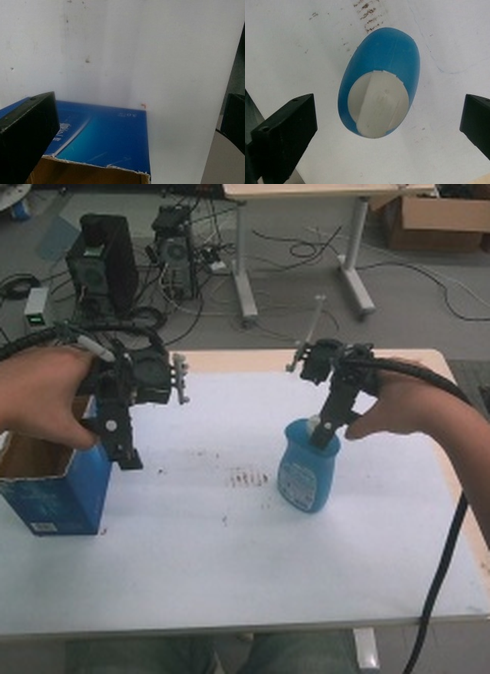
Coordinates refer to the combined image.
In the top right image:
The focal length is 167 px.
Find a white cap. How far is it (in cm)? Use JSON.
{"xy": [379, 104], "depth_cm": 8.1}
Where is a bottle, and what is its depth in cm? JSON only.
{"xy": [379, 81], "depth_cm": 8.4}
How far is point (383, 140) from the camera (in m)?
0.29
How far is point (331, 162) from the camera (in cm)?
29.4
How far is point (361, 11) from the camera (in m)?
0.26
